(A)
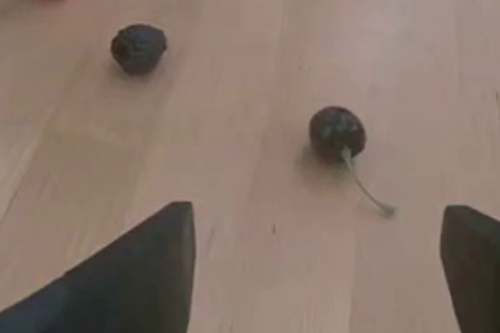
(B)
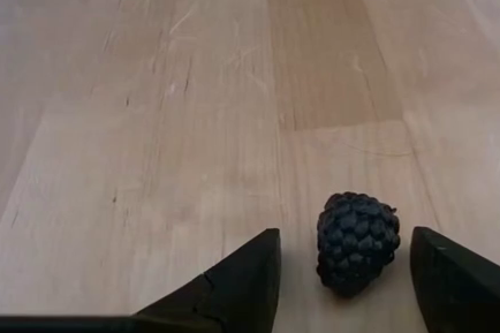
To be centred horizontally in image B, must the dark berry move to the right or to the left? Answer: Left
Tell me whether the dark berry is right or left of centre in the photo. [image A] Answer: Left
